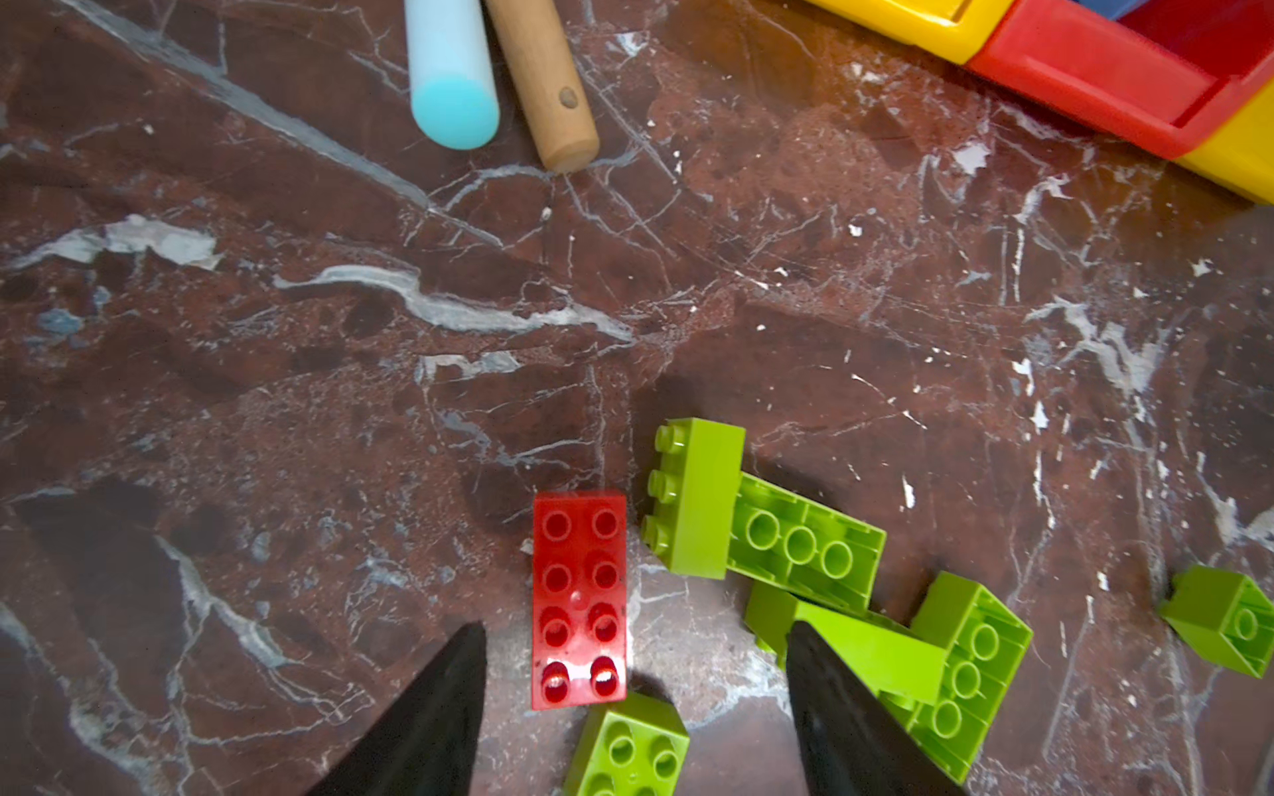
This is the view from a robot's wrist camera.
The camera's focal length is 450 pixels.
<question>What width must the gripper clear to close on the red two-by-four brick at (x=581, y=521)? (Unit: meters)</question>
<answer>about 0.031 m</answer>
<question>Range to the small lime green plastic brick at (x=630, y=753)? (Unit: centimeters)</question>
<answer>about 14.9 cm</answer>
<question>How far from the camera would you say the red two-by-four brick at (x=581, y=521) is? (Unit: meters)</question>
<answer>about 0.153 m</answer>
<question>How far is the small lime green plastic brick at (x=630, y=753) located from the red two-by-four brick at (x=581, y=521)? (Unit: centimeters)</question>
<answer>about 7.3 cm</answer>
